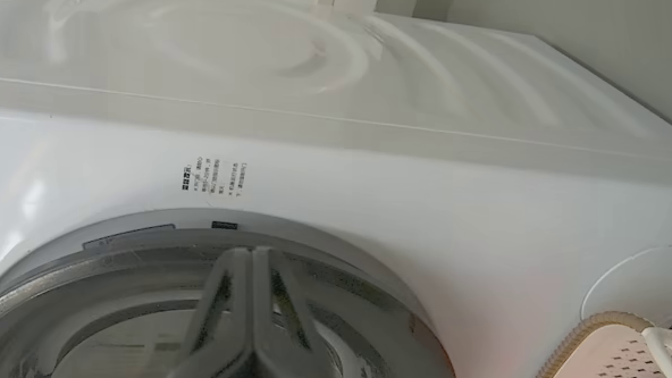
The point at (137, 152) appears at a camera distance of 40.3 cm.
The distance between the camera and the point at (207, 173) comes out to 41.8 cm.
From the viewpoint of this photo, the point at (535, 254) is 49.6 cm away.
